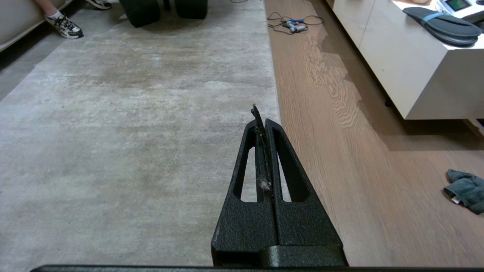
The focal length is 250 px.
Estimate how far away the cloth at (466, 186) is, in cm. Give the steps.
Physical span ≈ 11.7 cm
Opposite edges: (462, 205), (469, 173)
Span in the image = sqrt((469 - 462)^2 + (205 - 173)^2) = 33 px
Distance from the camera = focal length * physical span / span in the image = 250 * 11.7 / 33 = 88.6 cm
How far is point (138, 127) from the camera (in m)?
1.11
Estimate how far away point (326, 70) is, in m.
1.42
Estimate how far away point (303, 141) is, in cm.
105.3
